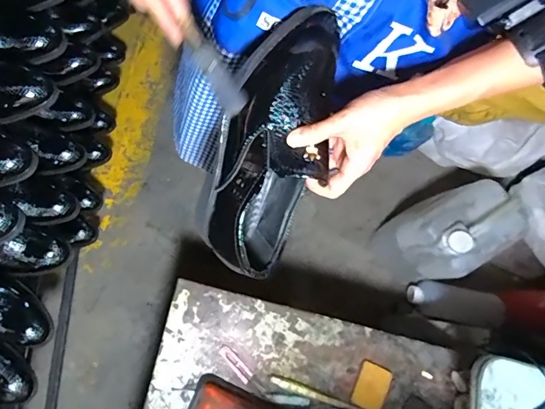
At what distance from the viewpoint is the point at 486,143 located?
113.9cm

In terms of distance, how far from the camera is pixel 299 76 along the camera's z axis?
390 millimetres

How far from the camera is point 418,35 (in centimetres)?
38.1

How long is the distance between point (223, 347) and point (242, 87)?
0.50m

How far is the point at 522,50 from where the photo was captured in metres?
0.34

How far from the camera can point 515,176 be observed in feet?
4.27

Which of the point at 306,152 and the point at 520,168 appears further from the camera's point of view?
the point at 520,168

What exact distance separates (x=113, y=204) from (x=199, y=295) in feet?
1.74

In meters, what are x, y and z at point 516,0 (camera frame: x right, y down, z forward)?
(0.192, -0.167, 0.351)

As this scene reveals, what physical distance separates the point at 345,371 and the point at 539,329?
46.9 cm

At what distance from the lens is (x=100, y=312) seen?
105.3 centimetres

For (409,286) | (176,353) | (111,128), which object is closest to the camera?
(176,353)

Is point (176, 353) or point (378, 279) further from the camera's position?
point (378, 279)

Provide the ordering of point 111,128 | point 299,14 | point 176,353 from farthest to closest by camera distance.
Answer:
point 111,128, point 176,353, point 299,14

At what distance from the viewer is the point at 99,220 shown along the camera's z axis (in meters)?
1.11

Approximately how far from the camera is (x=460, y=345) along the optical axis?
85.9cm

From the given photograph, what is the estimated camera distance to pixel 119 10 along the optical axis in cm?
110.6

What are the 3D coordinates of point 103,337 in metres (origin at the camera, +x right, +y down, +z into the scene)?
(-0.454, 0.348, 1.042)

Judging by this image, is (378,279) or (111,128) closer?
(111,128)

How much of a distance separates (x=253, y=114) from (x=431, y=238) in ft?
2.25

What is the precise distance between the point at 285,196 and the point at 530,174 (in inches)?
40.43

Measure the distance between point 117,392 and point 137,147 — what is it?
0.67m

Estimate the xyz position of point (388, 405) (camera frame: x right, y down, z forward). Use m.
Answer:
(0.179, 0.328, 0.754)
